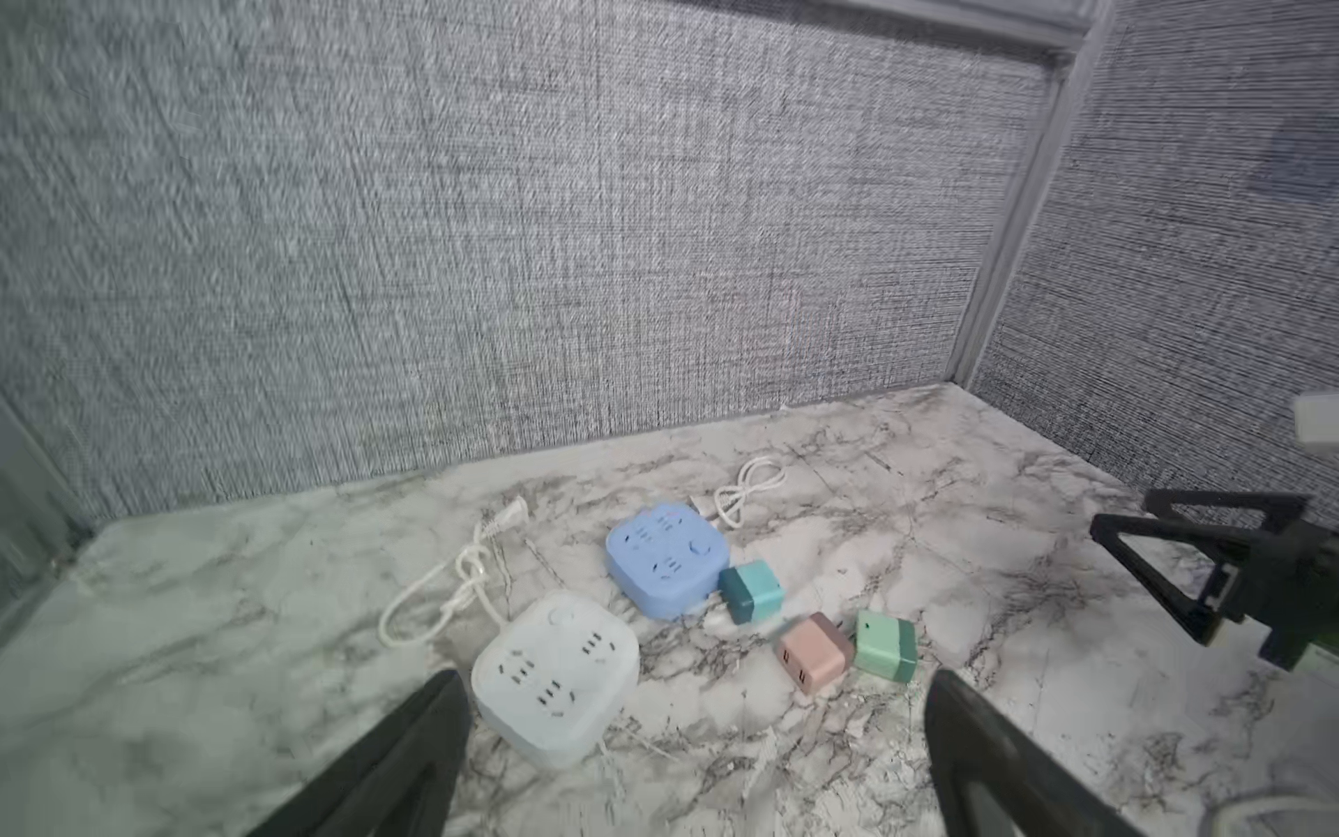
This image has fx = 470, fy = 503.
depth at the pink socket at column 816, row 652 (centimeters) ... 35.6
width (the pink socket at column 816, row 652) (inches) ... 2.0
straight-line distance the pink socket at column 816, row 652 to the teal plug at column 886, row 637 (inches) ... 2.4
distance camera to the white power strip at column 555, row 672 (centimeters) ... 32.6
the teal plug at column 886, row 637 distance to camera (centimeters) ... 37.0
